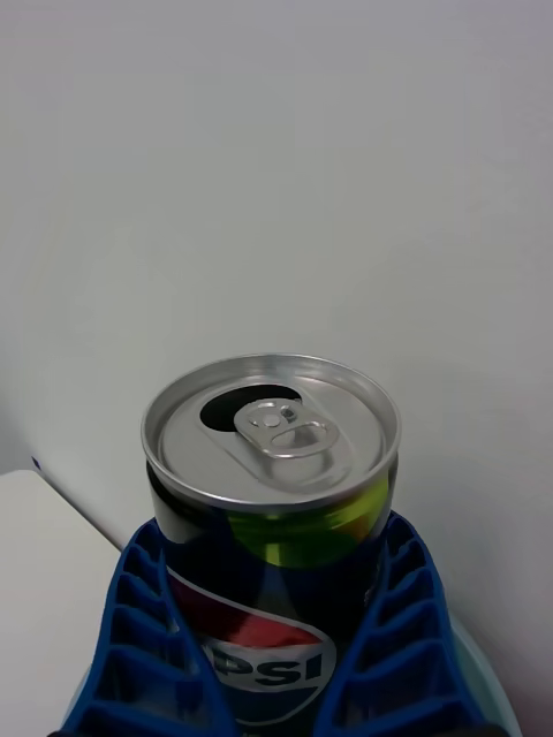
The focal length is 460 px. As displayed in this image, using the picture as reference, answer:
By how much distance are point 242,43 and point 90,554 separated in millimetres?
534

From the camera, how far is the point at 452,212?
15.0 centimetres

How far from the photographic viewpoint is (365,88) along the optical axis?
154mm

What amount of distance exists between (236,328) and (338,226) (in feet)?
0.290

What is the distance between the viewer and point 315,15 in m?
0.157

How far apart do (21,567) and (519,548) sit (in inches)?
21.35

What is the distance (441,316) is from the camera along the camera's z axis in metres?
0.165

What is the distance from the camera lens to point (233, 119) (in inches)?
7.80

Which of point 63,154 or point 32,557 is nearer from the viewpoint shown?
point 63,154

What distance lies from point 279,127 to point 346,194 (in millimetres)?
42

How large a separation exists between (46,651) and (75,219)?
15.60 inches

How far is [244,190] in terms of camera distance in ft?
0.685

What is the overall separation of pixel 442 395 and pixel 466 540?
68mm

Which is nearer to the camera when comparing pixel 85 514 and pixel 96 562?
pixel 96 562

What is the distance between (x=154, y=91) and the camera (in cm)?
22.6

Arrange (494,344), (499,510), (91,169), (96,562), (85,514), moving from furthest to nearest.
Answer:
(85,514) → (96,562) → (91,169) → (499,510) → (494,344)

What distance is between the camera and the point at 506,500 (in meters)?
0.174

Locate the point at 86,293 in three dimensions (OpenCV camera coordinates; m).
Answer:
(-0.149, -0.064, 0.364)

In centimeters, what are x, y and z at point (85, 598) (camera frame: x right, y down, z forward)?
(-19.7, 24.0, 47.5)

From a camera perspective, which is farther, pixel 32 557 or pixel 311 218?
pixel 32 557

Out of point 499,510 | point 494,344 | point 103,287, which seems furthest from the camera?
point 103,287

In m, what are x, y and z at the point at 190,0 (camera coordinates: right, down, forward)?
(-0.035, -0.159, 0.191)

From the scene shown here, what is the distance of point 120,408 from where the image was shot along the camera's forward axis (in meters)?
0.402
